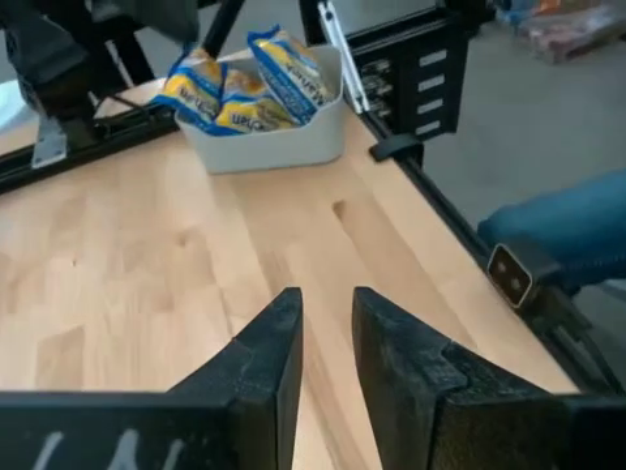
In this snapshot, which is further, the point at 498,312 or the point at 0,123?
the point at 0,123

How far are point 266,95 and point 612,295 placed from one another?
1139mm

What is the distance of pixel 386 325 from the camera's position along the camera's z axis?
0.268ft

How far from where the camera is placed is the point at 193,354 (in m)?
0.370

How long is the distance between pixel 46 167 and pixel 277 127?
33.9cm

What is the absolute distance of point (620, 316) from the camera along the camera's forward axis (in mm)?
1157

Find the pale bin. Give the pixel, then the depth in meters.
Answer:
(269,141), 0.478 meters

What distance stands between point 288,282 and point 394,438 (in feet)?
1.085

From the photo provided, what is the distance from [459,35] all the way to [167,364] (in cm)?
61.5

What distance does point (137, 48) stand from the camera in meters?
0.780

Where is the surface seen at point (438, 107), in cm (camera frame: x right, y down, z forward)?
(21.2, -21.5, 72.6)

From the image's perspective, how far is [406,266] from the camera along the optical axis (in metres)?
0.397

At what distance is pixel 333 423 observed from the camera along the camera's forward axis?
1.038ft

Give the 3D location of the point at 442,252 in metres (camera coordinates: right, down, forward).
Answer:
(0.121, 0.017, 0.402)

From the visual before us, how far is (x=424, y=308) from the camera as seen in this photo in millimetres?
367

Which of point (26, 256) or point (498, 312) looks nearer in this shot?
point (498, 312)

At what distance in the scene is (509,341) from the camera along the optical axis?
1.108ft

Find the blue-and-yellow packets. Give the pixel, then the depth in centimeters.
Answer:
(251,90), 51.1 centimeters

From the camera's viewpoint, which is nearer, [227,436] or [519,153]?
[227,436]
